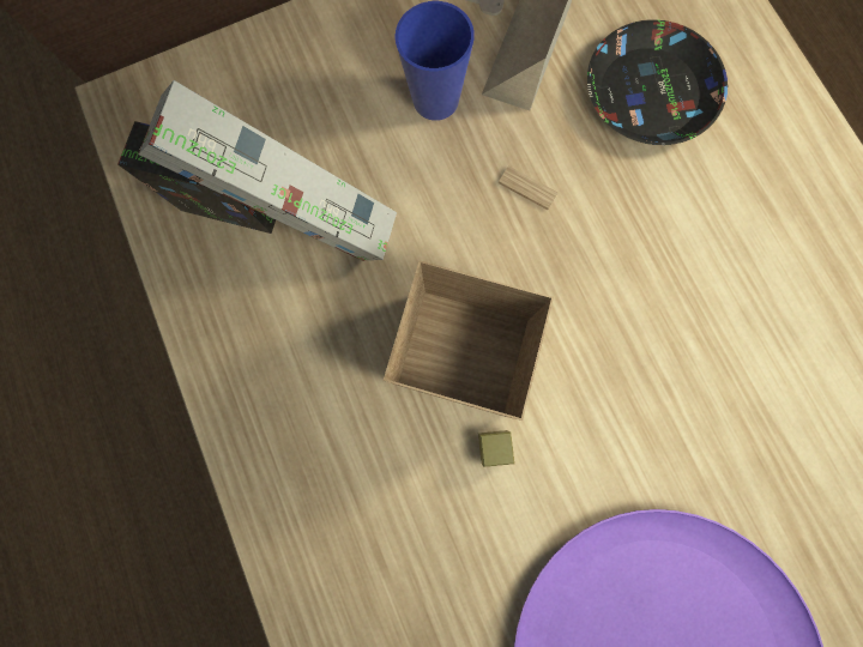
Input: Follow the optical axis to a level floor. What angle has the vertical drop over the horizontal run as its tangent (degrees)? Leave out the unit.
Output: 81
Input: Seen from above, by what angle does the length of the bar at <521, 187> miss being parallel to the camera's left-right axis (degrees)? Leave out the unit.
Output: 31
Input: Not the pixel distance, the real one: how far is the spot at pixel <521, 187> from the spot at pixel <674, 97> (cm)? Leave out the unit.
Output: 19.8
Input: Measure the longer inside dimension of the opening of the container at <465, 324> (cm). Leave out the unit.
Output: 10.9
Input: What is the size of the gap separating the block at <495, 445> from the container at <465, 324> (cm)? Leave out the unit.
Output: 1.3
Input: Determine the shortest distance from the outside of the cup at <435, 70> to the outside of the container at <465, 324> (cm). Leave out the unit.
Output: 18.2
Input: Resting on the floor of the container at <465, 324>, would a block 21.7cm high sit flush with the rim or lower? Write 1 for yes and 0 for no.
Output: 0
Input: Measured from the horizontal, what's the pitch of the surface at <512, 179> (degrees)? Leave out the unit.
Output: 1
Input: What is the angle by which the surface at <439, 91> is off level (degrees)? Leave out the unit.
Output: 83
